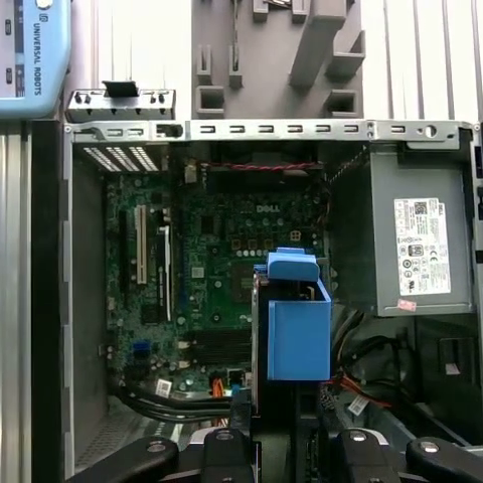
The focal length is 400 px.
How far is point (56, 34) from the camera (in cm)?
43.0
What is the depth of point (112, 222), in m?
0.441
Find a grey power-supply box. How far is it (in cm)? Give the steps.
Pixel: (423, 243)
Edges: (399, 151), (403, 313)
Apparent size = √((403 - 399)² + (313 - 151)²) = 162 px
Real size ≈ 13.0 cm
Depth = focal length · real size / apparent size = 400 · 13.0 / 162 = 32.1 cm
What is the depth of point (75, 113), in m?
0.332
